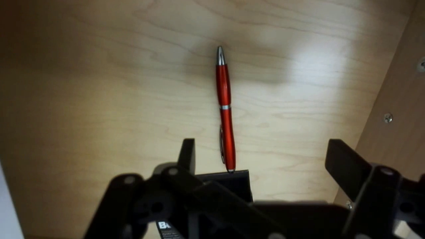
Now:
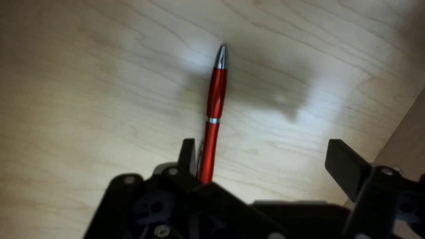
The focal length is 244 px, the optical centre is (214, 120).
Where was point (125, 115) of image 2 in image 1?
[156, 118]
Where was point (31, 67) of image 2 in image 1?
[79, 96]
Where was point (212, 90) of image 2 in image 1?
[219, 83]
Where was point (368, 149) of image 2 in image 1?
[362, 102]
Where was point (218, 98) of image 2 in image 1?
[225, 89]
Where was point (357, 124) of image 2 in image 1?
[347, 83]
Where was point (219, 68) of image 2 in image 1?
[220, 65]
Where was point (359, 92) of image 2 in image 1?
[342, 56]
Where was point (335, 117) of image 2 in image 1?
[326, 82]
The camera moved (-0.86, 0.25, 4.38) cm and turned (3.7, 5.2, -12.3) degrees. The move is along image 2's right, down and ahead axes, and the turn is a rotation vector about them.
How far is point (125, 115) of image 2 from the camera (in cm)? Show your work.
Match in image 1: (156, 118)
Lens distortion: small
Corrected for the turn = (156, 118) rotated by (-3.7, -5.2, 12.3) degrees = (132, 119)
Parallax in x = 132 - 125 = 7 px, too small to triangulate
Depth by eye: about 20.2 cm
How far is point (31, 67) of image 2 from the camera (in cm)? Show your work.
Match in image 1: (79, 96)
Lens distortion: small
Corrected for the turn = (79, 96) rotated by (-3.7, -5.2, 12.3) degrees = (57, 79)
Parallax in x = 57 - 31 = 26 px
Pixels from centre = 57 - 214 = -157 px
Depth = (focal length * move right - pixels from centre * move ahead) / parallax = (244 * (-0.86) - (-157) * 4.38) / 26 = (-209.84 - (-687.66)) / 26 = 477.82 / 26 = 18.4 cm
